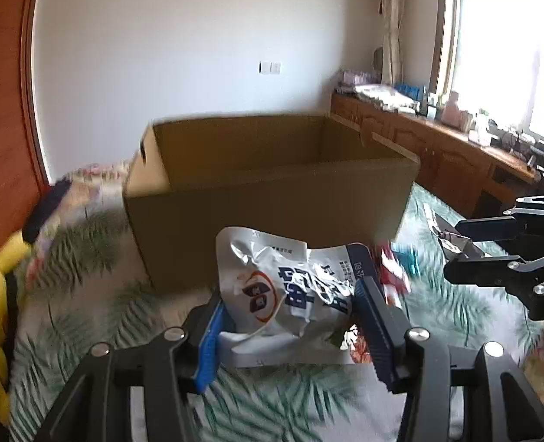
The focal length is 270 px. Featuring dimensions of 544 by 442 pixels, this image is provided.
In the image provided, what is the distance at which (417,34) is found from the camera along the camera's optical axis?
1445mm

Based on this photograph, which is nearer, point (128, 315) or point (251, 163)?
point (128, 315)

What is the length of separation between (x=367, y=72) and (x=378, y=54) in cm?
20.9

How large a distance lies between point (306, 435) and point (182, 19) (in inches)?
84.01

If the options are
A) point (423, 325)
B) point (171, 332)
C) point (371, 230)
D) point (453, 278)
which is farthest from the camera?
point (371, 230)

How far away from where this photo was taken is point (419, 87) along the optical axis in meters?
1.57

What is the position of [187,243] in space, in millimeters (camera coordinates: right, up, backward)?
(-73, -19, -220)

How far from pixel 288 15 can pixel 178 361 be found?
225.2cm

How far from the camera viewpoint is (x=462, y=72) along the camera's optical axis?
1.32 metres

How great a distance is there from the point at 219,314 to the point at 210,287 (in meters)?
0.17

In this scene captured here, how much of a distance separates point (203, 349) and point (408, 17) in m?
2.40

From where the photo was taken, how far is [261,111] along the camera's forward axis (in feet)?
6.67

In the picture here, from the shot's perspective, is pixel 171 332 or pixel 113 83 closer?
pixel 171 332

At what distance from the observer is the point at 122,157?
1.84 metres

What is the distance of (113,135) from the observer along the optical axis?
1.71 m

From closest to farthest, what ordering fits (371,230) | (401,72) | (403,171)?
(403,171)
(371,230)
(401,72)

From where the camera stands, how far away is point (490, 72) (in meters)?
1.10

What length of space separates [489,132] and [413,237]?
142.4cm

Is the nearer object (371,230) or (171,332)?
(171,332)

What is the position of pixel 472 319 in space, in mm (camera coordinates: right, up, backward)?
(222, -114, -222)

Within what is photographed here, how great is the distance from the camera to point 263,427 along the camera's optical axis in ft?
0.50

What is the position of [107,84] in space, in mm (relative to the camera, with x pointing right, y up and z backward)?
(-1234, 967, -1486)

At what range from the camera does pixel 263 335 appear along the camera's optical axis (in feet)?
0.30
